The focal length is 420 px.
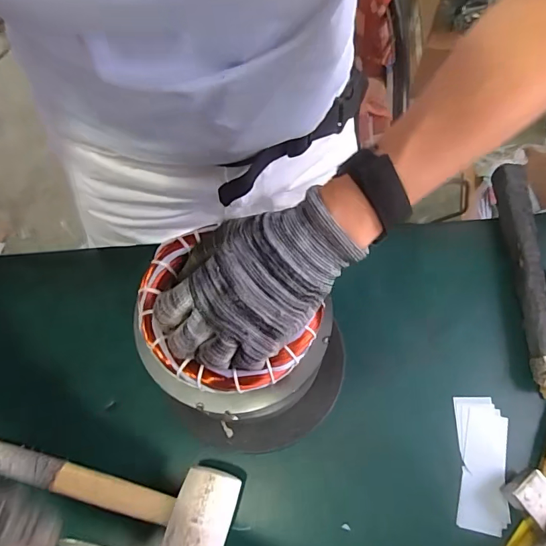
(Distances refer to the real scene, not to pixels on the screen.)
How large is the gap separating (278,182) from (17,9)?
27.0 cm

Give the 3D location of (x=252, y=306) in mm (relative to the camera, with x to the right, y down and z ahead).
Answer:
(-12, 23, 272)

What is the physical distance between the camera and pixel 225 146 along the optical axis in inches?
15.07

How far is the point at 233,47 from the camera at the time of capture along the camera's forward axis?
0.296 metres

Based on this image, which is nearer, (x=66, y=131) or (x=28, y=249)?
(x=66, y=131)

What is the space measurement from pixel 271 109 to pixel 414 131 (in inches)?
5.44

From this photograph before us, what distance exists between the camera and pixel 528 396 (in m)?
0.444

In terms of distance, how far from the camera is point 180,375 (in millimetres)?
286

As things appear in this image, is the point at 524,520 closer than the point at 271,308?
No

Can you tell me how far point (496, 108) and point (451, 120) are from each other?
0.027m

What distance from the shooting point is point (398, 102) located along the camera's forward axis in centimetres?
77.8

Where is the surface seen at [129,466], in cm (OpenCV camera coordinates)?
(-14.5, 19.9, 42.6)

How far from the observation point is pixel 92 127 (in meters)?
0.389

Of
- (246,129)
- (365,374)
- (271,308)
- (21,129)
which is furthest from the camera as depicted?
(21,129)

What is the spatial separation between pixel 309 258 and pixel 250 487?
0.273 metres

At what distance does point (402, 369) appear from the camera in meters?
0.465

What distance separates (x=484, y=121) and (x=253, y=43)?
0.518 feet

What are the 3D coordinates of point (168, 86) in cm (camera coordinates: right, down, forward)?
(-7.4, -13.3, 31.8)

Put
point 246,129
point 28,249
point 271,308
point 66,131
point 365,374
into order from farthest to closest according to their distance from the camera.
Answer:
1. point 28,249
2. point 365,374
3. point 66,131
4. point 246,129
5. point 271,308

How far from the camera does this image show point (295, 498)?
41.5 centimetres

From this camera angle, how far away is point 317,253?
0.276 m

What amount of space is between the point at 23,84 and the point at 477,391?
5.758ft

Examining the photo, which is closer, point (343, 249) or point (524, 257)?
point (343, 249)
